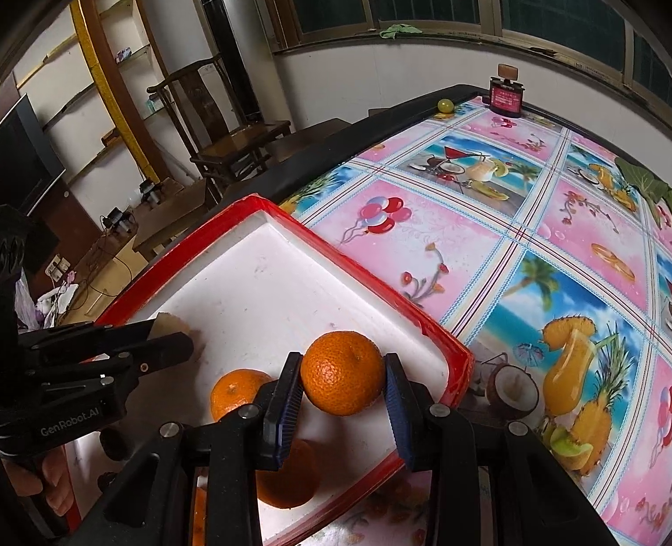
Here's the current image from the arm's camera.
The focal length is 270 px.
Can you tell how far pixel column 301, row 116 is from the camera?
Answer: Roughly 175.4 cm
What's the depth of pixel column 489, row 363 in this frame?
Answer: Roughly 12.4 cm
Find the distance between pixel column 302, row 81 and the camera.
Answer: Roughly 148.4 cm
the depth at pixel column 475, row 320?
Answer: Roughly 14.2 cm
What's the length of the vector from pixel column 301, row 116 to pixel column 489, row 363?
Answer: Roughly 206.0 cm
Roughly how far is pixel column 547, row 293 from pixel column 255, row 441 in the actual scene?
Answer: Roughly 18.4 cm
